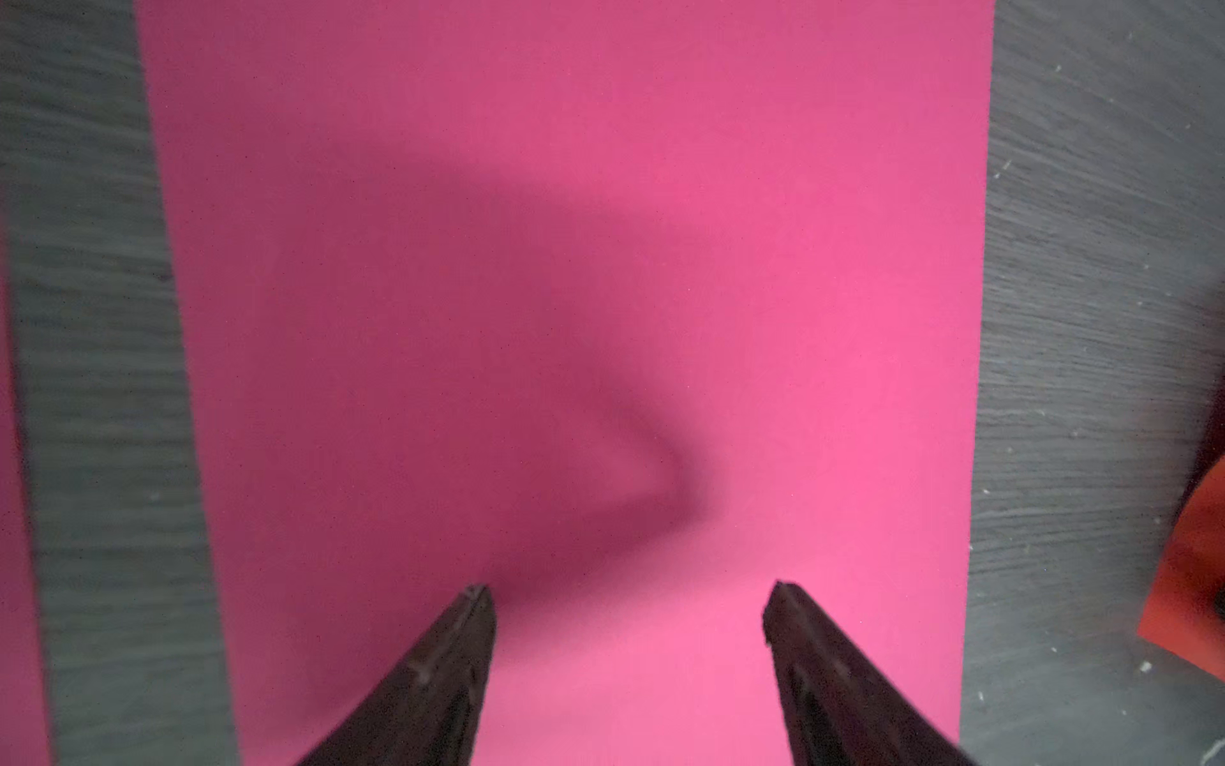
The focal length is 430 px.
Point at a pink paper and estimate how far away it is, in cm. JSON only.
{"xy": [580, 253], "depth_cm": 9.7}
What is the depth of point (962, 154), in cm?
13.3
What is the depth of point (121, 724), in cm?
7.6
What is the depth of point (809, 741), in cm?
7.9
